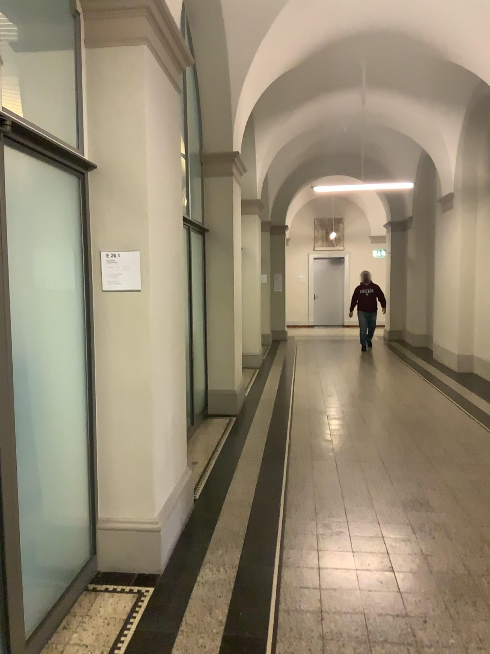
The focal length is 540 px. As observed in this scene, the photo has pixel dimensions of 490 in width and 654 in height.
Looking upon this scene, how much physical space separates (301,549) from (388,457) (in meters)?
1.84

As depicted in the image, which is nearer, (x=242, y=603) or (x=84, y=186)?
(x=242, y=603)

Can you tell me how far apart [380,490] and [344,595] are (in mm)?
1435

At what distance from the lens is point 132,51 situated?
2783 mm

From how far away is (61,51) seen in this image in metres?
2.49

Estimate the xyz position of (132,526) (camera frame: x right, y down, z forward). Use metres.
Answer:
(-0.60, 1.12, 2.95)

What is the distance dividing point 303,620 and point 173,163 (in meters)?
2.64

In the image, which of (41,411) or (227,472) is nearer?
(41,411)

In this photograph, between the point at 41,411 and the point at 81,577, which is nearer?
the point at 41,411

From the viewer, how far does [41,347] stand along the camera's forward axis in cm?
247

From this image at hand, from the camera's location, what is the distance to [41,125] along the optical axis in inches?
110

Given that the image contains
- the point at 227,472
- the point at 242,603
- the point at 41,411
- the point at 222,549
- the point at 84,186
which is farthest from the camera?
the point at 227,472

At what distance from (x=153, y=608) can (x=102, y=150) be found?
7.59 ft

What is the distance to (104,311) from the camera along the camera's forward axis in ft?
9.57

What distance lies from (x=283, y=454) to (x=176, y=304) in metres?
2.08

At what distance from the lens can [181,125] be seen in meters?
3.52

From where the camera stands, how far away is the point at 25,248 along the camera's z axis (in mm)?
2229

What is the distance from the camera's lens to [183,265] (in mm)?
3584

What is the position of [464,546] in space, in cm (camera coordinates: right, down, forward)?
(131, 134, 322)

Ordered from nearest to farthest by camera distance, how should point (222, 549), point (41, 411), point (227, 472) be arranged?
point (41, 411), point (222, 549), point (227, 472)

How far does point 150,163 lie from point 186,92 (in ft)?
2.97

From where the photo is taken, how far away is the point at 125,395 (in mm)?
2936

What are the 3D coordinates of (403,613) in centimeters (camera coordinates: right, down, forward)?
(75, 139, 257)
